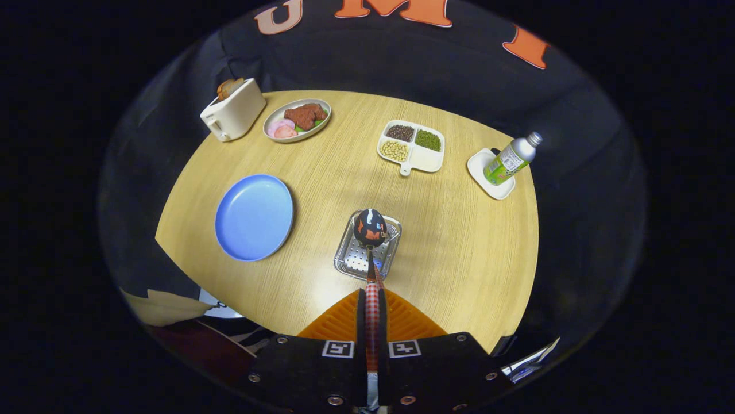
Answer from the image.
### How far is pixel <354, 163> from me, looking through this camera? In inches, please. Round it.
16 in

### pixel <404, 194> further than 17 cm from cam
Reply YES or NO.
YES

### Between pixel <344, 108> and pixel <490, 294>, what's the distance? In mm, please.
652 mm

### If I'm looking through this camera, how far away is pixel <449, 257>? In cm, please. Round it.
33 cm

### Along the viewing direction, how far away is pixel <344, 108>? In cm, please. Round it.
46 cm

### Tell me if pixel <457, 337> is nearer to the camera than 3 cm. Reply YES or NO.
NO

